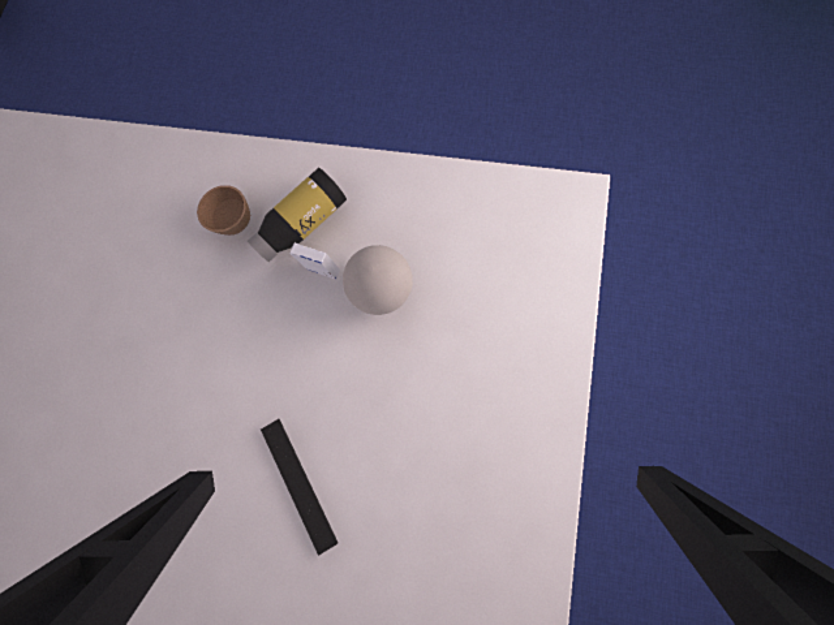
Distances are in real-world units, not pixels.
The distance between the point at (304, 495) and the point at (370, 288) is 20cm.
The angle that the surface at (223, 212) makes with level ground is 1 deg.
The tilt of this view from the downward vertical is 14 deg.
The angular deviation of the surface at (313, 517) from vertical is 90 deg.
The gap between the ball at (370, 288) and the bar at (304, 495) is 13cm.
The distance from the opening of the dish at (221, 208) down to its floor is 2cm.
